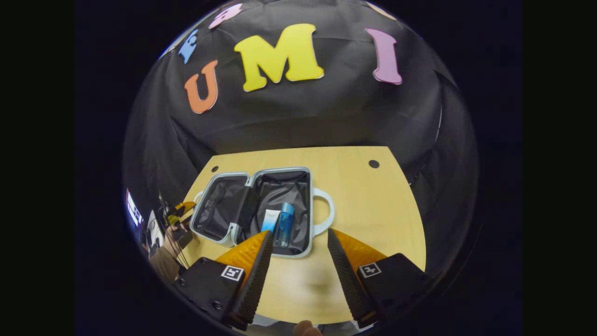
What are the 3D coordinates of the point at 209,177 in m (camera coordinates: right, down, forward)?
(-0.442, -0.030, 0.697)

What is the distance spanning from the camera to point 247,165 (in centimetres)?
71.7

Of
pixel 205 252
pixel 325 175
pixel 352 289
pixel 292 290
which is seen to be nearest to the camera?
pixel 352 289

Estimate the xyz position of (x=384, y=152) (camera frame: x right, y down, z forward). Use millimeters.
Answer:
(426, -164, 642)

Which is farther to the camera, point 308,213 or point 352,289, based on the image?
point 308,213

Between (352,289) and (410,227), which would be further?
(410,227)

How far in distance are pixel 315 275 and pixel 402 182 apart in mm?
497

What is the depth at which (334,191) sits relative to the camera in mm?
543

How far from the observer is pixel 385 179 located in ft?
1.743

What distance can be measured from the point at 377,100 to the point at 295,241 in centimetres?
69.4

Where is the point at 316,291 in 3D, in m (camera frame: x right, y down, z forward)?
(0.056, 0.332, 0.306)

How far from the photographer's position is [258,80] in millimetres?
513

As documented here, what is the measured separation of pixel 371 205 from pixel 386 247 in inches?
6.88

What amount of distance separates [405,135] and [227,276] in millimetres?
878

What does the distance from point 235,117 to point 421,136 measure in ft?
3.247

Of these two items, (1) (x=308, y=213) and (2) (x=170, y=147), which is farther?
(2) (x=170, y=147)

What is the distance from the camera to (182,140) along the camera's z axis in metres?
0.775

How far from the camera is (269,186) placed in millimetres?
565

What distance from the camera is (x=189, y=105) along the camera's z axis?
24.21 inches

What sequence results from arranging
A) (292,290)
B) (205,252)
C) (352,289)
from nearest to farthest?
(352,289)
(292,290)
(205,252)

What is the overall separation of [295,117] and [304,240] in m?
0.577

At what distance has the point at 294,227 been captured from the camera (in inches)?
16.97

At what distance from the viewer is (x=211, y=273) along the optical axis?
6.6 cm
